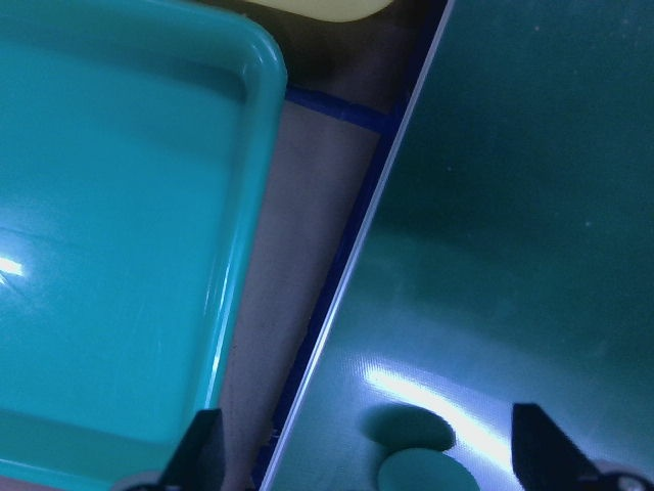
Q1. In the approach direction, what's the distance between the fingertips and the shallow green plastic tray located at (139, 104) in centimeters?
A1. About 8.9 centimetres

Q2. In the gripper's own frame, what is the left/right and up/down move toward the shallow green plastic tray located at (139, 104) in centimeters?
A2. 10.6 centimetres left, then 11.8 centimetres up

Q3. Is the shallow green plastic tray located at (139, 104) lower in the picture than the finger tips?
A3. No

